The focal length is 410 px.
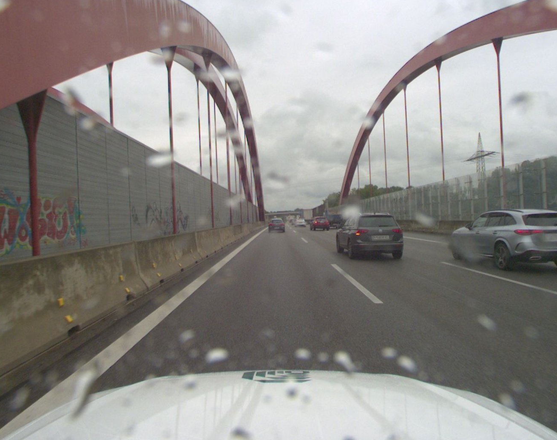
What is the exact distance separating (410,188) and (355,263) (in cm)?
3611

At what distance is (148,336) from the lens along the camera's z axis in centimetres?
534

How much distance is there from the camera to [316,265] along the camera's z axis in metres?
12.8

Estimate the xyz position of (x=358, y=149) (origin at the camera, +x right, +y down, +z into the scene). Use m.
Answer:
(14.23, -12.66, 74.24)

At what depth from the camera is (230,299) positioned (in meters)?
7.71

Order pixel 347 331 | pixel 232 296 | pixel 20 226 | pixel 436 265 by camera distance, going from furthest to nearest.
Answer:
pixel 436 265 → pixel 20 226 → pixel 232 296 → pixel 347 331

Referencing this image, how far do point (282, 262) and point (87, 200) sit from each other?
6.28m

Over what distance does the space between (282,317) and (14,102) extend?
5.05 meters

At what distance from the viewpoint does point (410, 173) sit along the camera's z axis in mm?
46872

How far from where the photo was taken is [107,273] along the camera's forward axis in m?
6.73

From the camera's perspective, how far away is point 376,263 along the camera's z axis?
13184mm

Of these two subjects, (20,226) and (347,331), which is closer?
(347,331)

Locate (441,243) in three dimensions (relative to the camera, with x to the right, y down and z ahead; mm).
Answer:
(8567, 1213, 21982)

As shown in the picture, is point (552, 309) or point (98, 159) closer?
point (552, 309)

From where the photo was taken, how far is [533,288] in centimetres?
828

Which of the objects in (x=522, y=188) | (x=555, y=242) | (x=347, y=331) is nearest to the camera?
(x=347, y=331)

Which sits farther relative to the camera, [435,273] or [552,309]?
[435,273]

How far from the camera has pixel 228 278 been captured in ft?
33.7

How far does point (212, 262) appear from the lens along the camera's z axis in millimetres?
14224

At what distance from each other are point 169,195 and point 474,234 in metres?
14.3

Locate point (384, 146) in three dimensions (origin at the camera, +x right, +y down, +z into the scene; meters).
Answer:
(14.45, -9.96, 56.76)

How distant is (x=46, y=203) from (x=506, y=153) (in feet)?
88.9

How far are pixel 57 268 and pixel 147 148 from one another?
1340 cm
